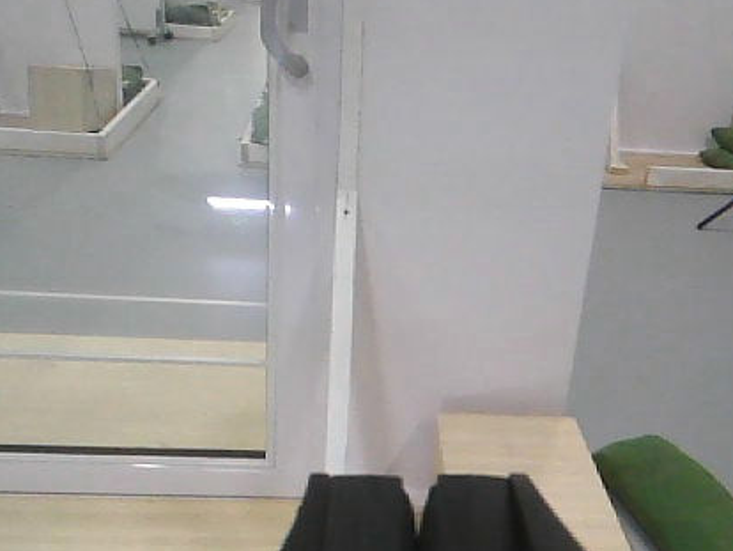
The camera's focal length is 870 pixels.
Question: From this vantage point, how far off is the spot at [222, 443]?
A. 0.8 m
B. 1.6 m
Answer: B

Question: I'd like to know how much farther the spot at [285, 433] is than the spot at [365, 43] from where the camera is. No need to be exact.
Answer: 0.2 m.

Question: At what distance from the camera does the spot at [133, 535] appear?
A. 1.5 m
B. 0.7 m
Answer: A

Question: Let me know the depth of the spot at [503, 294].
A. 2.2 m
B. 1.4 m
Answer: B

